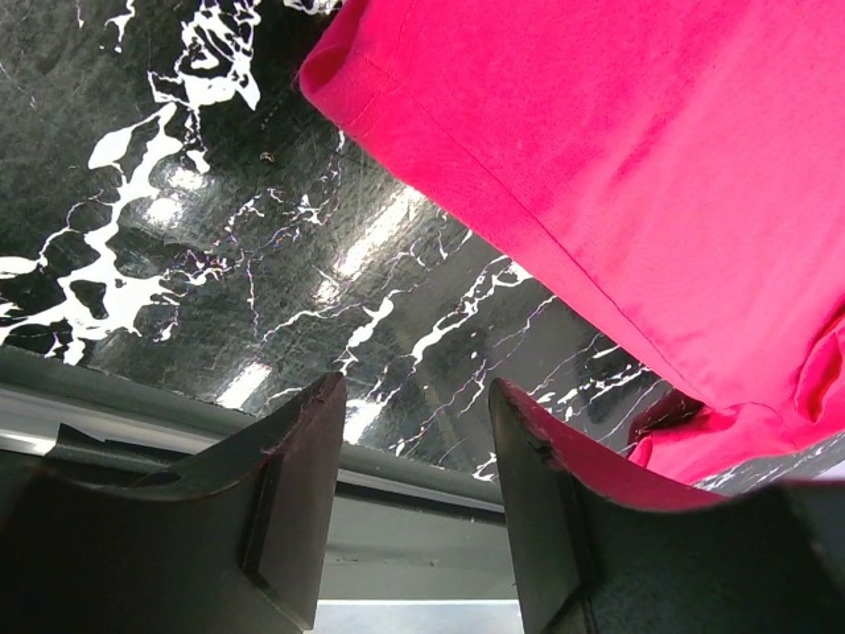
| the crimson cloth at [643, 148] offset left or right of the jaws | 0.089 m to the right. |
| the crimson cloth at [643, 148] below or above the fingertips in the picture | Above. |
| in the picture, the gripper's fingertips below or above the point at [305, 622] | Above. |
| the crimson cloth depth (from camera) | 0.205 m. |
